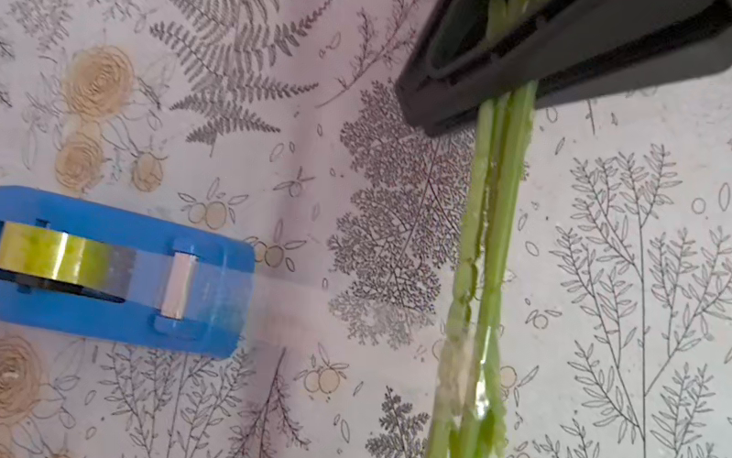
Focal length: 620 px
point 48,98 distance from viewpoint (cm) = 34
estimated depth of point 98,351 (cm) = 31
point 213,344–point 704,221 distance (cm) = 21
point 213,344 z distance from camera (cm) = 27
